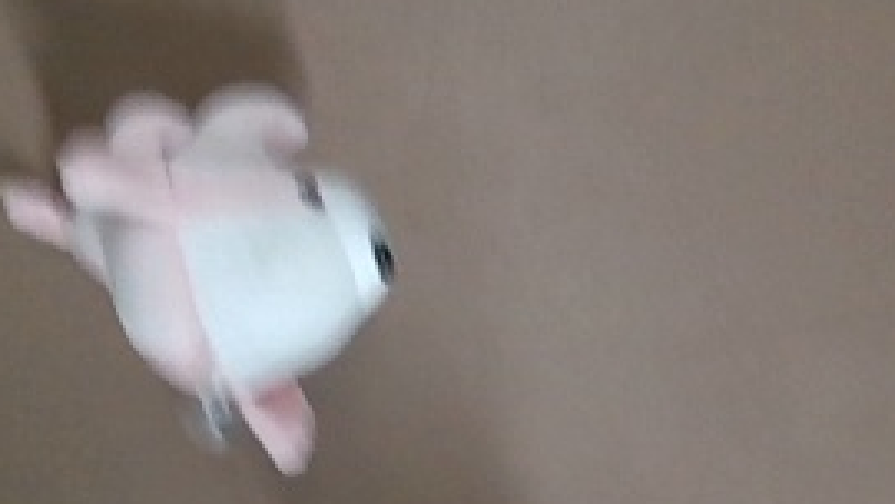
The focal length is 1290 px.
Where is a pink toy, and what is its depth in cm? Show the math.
Position in the image: (243, 263)
Endpoints: (132, 345), (316, 172)
Span in the image = √((316 - 132)² + (345 - 172)²) = 253 px
Real span ≈ 10.3 cm
Depth = focal length × real span / span in the image = 1290 × 10.3 / 253 = 52.5 cm
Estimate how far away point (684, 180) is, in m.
0.68
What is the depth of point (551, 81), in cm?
63.9
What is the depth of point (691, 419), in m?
0.77
